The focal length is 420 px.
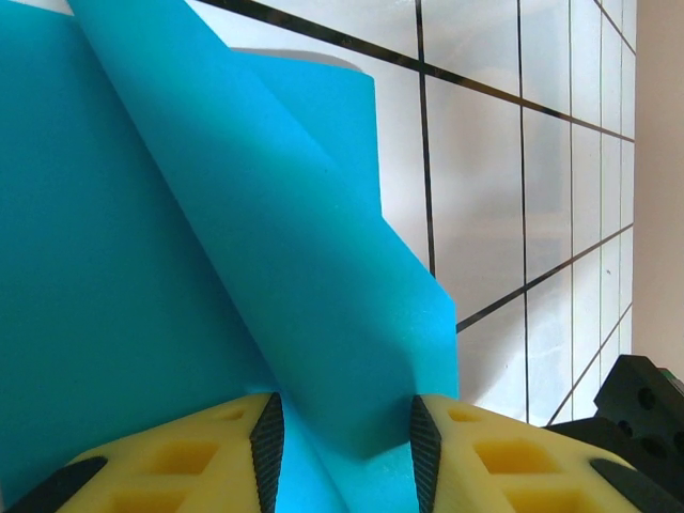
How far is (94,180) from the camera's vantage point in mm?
70

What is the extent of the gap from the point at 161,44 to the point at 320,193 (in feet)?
0.124

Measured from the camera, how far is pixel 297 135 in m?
0.084

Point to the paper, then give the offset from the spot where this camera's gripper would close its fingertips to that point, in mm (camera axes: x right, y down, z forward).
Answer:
(311, 278), offset (-7, -30, -7)

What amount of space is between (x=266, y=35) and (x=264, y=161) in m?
0.039

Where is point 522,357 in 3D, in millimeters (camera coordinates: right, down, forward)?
(101, 55, 235)

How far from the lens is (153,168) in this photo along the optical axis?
7.6 cm

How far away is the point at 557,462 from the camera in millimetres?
62

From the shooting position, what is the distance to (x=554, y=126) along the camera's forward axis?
26.6 cm

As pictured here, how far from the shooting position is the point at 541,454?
0.218 feet

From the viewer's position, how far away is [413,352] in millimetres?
96

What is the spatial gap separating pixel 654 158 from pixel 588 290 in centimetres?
33.9

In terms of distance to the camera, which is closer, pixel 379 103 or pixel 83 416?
pixel 83 416

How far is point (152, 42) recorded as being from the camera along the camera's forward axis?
68 millimetres

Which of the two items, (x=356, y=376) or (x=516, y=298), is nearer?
(x=356, y=376)

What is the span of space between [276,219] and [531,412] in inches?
9.14

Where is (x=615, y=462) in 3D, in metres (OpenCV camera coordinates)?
(0.041, 0.030, 0.062)

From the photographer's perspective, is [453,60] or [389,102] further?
[453,60]
